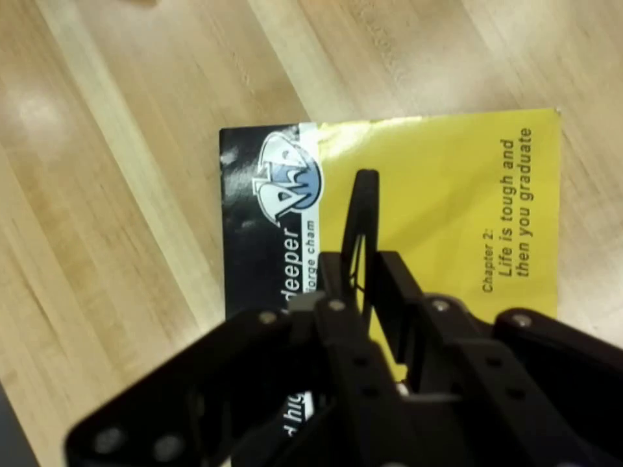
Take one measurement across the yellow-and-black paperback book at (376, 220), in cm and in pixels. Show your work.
Physical size ≈ 19.1 cm
Endpoints: (223, 226), (558, 213)
Size in pixels = sqrt((558 - 223)^2 + (226 - 213)^2) = 335 px
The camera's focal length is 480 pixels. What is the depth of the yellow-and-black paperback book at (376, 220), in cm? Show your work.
Depth = focal length * physical size / size in pixels = 480 * 19.1 / 335 = 27.4 cm
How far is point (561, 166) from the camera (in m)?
0.264
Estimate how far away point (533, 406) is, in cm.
8.3
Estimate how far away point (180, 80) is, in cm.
31.6
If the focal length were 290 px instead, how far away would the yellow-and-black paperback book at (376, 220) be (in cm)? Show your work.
Depth = focal length * physical size / size in pixels = 290 * 19.1 / 335 = 16.5 cm
